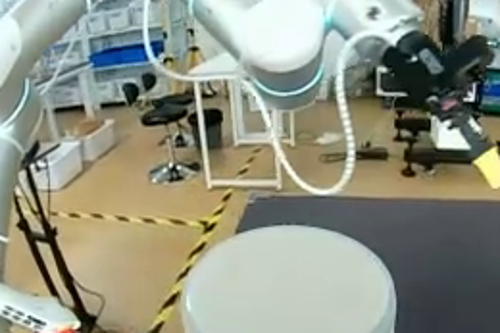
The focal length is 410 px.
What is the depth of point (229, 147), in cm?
295.7
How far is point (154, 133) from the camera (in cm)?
327.8
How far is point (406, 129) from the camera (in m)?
2.894
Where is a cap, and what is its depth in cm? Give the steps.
Pixel: (287, 305)
Opposite edges: (185, 329), (393, 329)
Span in the image = 393 - 185 = 208 px
True span ≈ 3.9 cm
Distance from the camera = focal length · true span / span in the image = 410 · 3.9 / 208 = 7.7 cm
